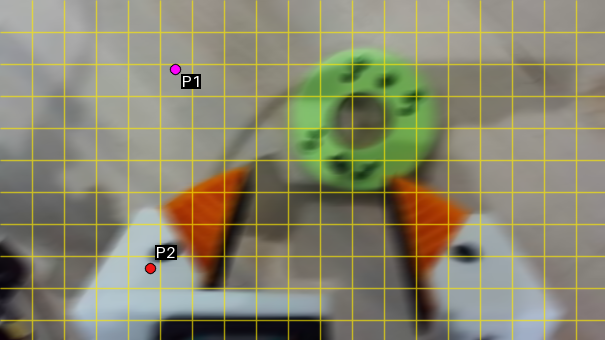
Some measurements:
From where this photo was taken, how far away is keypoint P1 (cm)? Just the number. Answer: 24.1
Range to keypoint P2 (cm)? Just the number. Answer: 13.8
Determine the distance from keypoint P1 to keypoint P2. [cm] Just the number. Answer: 15.2
